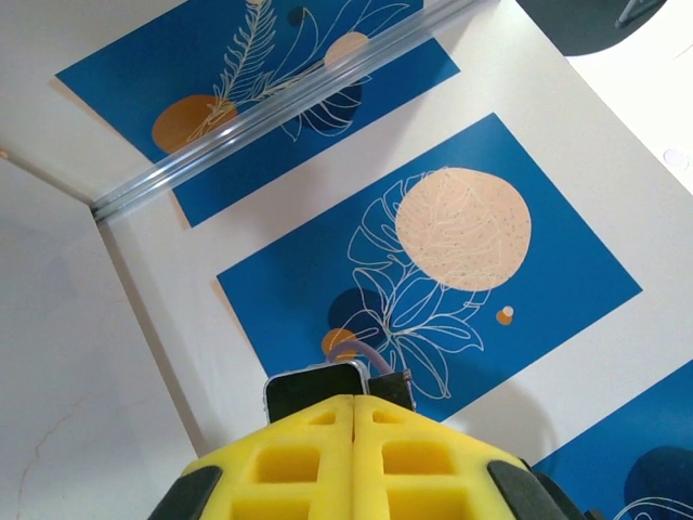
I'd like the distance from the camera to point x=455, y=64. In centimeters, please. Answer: Around 86.4 cm.
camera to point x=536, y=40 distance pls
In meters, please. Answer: Around 0.864 m.
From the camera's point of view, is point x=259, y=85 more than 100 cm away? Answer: No.
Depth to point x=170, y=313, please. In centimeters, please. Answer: Around 76.8 cm.
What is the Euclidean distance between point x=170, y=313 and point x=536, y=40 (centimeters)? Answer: Around 89.9 cm.
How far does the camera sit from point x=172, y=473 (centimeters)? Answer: Around 54.3 cm.
